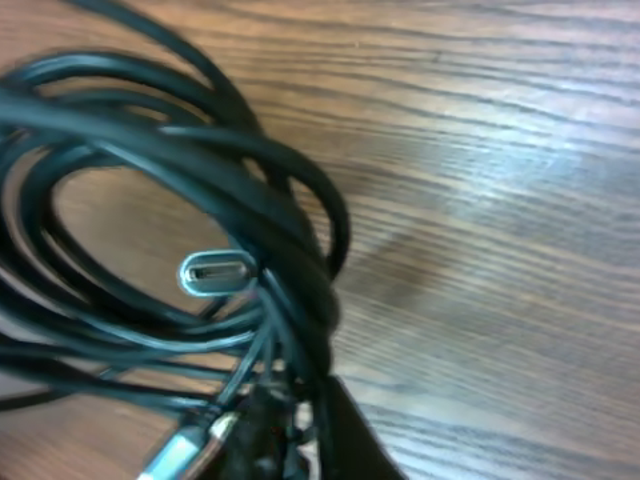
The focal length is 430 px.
The range from the camera to the silvery plug @ (215,272) is 100 millimeters.
Between the surface at (127,354) and the surface at (544,190), the more distant from the lens is the surface at (544,190).
The distance between the lens and the surface at (251,194) is 90 millimeters.
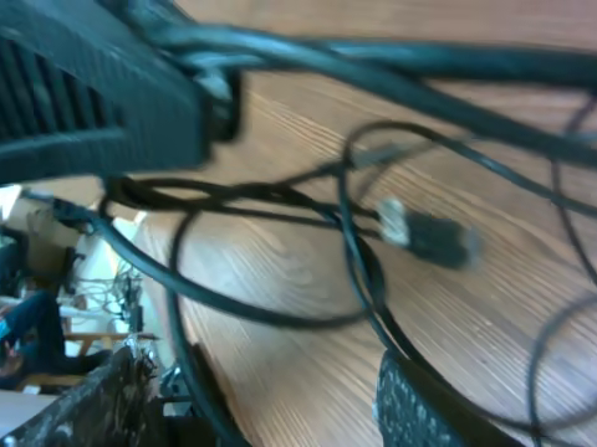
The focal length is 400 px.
The range from the camera to the surface at (345,412) is 399 millimeters.
Between the surface at (153,255) and the surface at (480,374), the more distant from the lens is the surface at (153,255).
The distance between the lens and the surface at (52,58) is 62 millimeters.
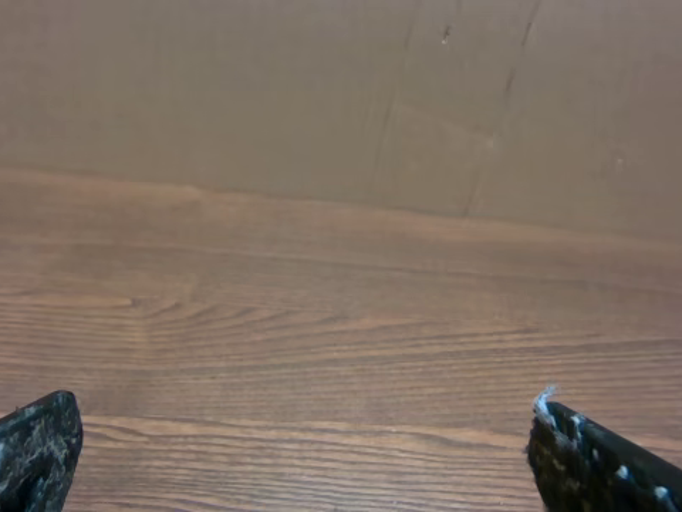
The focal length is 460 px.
The range from the camera to the brown cardboard wall @ (283,98) is 563 millimeters.
Between the surface at (39,299) and the surface at (642,377), the more distant from the lens is the surface at (642,377).
The distance between the lens and the surface at (355,423) is 311 millimeters.
